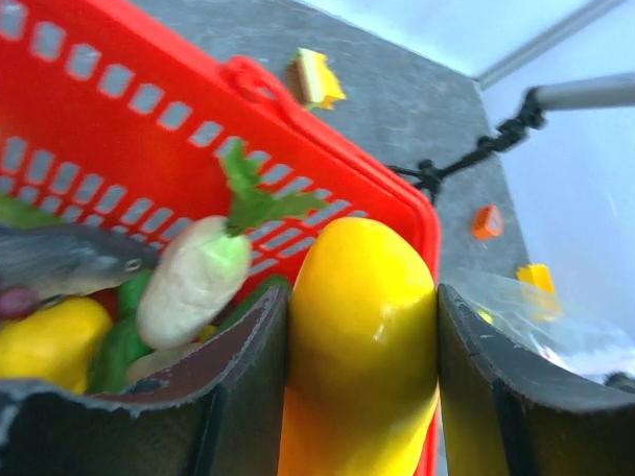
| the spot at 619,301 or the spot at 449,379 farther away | the spot at 619,301 |
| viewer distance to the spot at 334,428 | 0.124 meters |
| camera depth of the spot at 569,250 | 0.807 meters |
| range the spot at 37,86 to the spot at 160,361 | 0.197 meters |
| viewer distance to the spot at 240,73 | 0.229 meters |
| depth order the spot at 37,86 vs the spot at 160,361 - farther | the spot at 160,361 |
